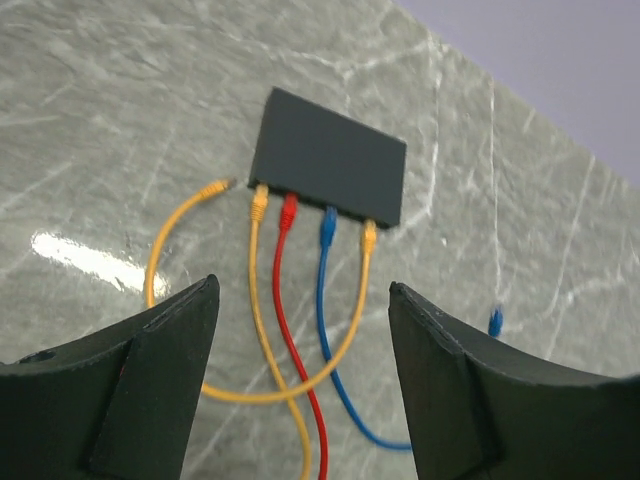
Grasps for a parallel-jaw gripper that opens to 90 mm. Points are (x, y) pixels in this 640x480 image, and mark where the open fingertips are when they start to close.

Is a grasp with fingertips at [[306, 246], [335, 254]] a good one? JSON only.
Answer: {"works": true}

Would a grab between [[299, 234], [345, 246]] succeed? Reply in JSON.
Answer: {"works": true}

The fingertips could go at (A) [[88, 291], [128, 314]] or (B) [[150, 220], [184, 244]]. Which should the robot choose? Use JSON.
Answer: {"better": "B", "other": "misses"}

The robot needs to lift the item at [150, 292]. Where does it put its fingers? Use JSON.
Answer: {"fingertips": [[156, 216], [186, 235]]}

